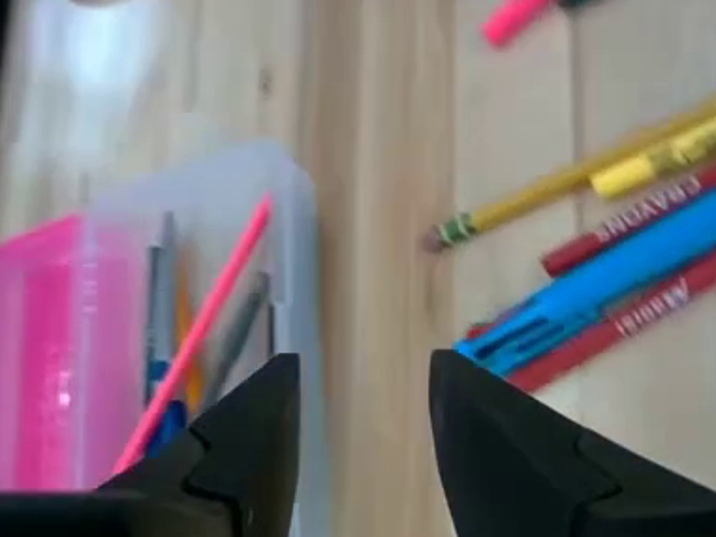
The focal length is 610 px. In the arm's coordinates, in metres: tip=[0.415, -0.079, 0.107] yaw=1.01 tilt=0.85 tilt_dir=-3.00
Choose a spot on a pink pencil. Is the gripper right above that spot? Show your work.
Pink pencil: pixel (211, 308)
Where the gripper would land: (550, 408)
Gap right in the image ≈ -0.140 m
Gap up in the image ≈ 0.048 m
Image right, in the arm's axes = (cos(yaw), sin(yaw)) = (cos(1.01), sin(1.01)) = (0.532, 0.847)
Image up, in the arm's axes = (-sin(yaw), cos(yaw)) = (-0.847, 0.532)
Move = gap right × image right + gap up × image up = -0.140 × (0.532, 0.847) + 0.048 × (-0.847, 0.532) = (-0.115, -0.093) m
Target = tip + move = (0.415, -0.079) + (-0.115, -0.093) = (0.300, -0.172) m
Distance to move = √((-0.115)² + (-0.093)²) = 0.148 m
Lined up (within 0.02 m)? 0.148 ≥ 0.02, so no
